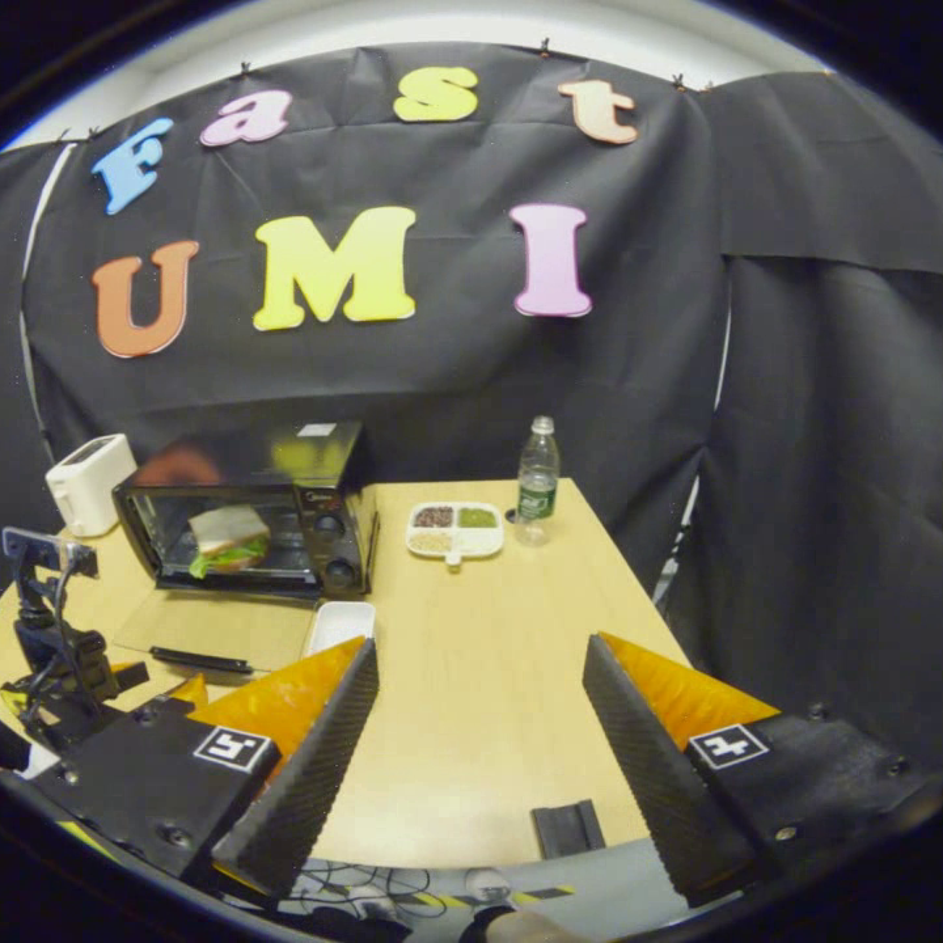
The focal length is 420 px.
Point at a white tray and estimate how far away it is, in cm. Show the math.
Location: (451, 541)
Endpoints: (406, 534), (503, 534)
Apparent size = 503 - 406 = 97 px
Physical size ~ 15.7 cm
Distance = focal length * physical size / apparent size = 420 * 15.7 / 97 = 68.0 cm
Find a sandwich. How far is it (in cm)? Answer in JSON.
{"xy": [229, 528], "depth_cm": 54.1}
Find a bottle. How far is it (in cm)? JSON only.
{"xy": [538, 462], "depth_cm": 61.0}
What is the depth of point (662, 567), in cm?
112.1
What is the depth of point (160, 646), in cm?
41.7
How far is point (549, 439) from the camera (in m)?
0.603
